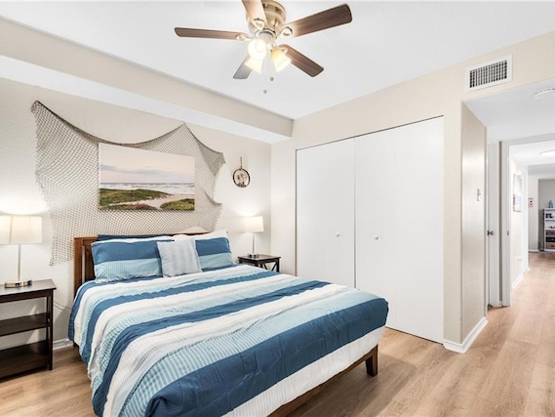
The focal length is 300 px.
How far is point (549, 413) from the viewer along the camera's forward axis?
71.5 inches

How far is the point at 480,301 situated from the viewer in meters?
3.20

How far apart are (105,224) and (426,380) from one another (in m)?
3.22

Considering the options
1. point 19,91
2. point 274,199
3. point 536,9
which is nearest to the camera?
point 536,9

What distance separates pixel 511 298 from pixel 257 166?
4115mm

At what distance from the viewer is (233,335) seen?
154 cm

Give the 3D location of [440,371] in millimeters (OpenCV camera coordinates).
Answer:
(1287, 1285, 2325)

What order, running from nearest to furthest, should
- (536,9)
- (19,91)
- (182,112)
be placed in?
(536,9), (19,91), (182,112)

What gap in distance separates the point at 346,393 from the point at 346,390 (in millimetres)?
36

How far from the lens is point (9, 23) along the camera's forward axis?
227 centimetres

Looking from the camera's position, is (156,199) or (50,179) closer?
(50,179)

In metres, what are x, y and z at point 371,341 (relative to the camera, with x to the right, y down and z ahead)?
(0.68, 0.96, 2.16)

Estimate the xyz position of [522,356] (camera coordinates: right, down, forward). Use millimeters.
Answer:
(2113, 1278, 2517)

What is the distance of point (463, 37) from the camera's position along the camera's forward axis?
230 centimetres

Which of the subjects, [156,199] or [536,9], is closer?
[536,9]

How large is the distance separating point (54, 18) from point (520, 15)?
3.30 meters

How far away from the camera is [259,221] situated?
4.21 metres

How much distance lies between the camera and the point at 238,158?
4303 mm

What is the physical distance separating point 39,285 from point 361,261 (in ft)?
10.2

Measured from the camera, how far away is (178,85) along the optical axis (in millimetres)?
3157

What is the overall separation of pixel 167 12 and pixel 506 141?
424 cm

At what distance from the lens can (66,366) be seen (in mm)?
2495

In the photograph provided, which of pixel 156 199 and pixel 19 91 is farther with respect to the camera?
pixel 156 199
